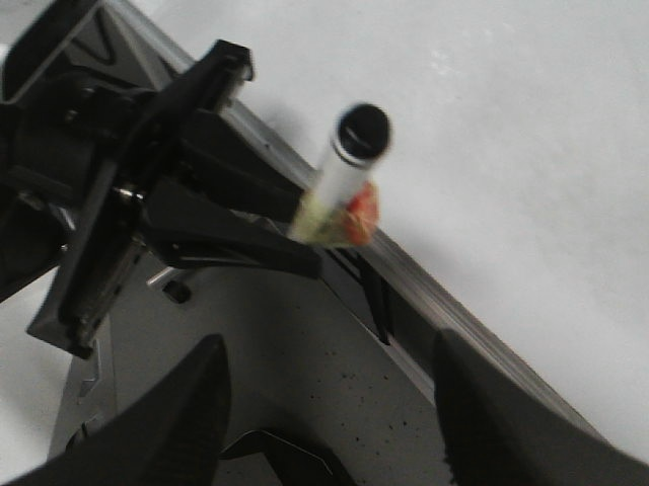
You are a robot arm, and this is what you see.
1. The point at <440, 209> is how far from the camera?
25 centimetres
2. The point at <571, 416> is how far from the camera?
22 centimetres
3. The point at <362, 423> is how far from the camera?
105 centimetres
